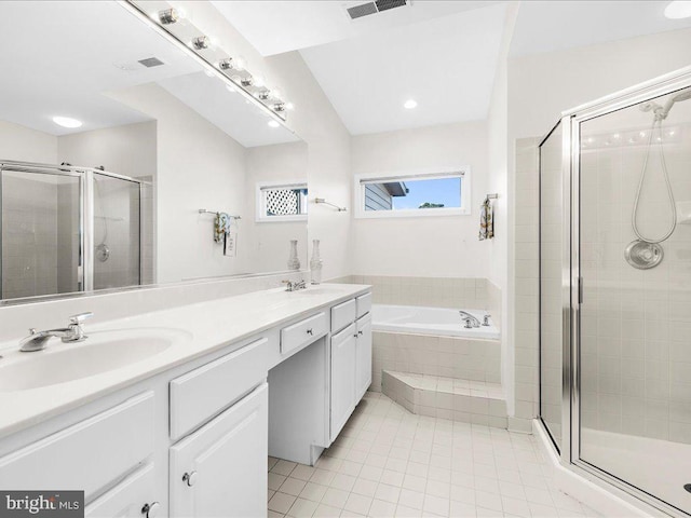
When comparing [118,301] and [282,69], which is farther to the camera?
[282,69]

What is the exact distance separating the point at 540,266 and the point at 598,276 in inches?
13.0

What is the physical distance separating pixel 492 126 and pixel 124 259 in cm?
301

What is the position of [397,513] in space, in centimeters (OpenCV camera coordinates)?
(23, 111, 140)

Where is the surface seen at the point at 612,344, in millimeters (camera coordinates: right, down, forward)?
(1507, 484, 1813)

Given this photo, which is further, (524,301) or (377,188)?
(377,188)

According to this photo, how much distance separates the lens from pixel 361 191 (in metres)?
3.82

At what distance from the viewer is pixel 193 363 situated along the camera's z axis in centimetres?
80

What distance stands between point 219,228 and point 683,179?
246 cm

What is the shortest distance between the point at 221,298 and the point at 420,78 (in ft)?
7.99

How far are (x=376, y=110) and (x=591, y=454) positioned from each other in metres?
3.14

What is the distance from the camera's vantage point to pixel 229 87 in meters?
1.76

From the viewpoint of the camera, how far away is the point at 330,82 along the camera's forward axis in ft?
9.55

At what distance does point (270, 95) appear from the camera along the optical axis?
2029mm

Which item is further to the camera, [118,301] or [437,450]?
[437,450]

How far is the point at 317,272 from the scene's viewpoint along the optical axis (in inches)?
99.1

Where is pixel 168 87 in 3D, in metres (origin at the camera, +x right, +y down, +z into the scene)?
(-0.77, -0.75, 1.41)

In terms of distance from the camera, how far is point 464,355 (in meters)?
2.48

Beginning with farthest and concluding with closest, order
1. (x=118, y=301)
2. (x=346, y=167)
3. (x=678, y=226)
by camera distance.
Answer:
(x=346, y=167), (x=678, y=226), (x=118, y=301)

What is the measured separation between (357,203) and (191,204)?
2473mm

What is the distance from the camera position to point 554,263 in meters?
1.94

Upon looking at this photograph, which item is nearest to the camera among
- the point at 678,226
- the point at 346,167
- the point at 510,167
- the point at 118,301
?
the point at 118,301

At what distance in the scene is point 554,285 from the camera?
1.93 m
